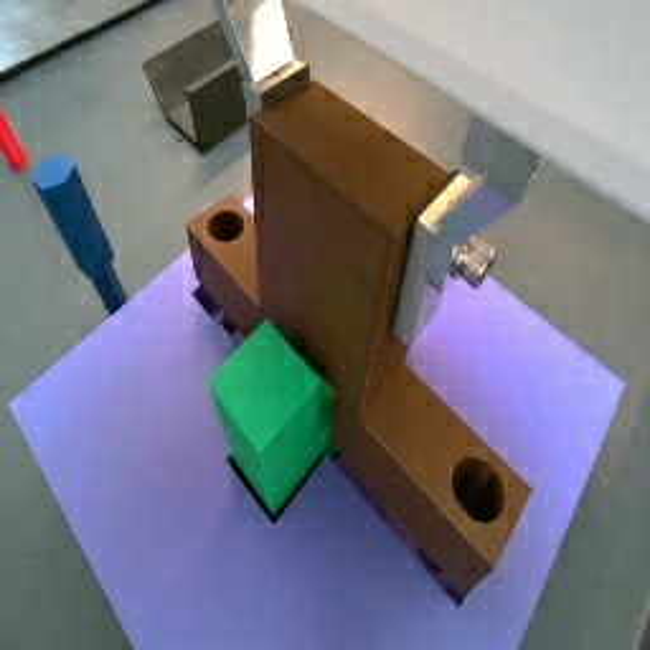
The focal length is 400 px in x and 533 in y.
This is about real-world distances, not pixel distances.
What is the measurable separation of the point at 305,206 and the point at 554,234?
287 mm

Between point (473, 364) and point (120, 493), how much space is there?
18.3 cm

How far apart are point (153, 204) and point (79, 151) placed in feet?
0.336

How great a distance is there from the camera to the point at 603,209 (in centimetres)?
34.7

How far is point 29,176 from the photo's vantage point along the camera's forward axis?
0.362 metres

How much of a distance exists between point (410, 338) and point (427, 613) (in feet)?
0.295

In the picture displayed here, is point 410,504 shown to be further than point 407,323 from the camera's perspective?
Yes

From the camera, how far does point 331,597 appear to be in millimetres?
164

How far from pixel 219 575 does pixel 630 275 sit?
34.5 cm

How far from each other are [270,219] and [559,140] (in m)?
0.107

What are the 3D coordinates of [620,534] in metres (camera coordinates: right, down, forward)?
(0.175, 0.090, 0.228)

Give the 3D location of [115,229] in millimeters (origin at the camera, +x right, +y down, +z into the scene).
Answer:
(-170, -62, 333)

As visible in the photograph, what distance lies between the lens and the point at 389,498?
0.571ft

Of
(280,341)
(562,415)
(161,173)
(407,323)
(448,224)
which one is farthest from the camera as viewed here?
(161,173)

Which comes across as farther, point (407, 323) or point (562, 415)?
point (562, 415)

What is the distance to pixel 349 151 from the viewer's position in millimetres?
128

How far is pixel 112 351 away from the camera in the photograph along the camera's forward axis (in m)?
0.216

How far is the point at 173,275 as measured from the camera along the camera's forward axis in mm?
240

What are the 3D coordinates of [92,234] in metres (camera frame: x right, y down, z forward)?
(-0.133, -0.041, 0.233)

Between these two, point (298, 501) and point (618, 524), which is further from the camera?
point (618, 524)

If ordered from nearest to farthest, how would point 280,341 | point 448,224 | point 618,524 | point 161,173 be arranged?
point 448,224, point 280,341, point 618,524, point 161,173

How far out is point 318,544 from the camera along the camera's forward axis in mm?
173

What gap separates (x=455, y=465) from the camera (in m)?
0.158
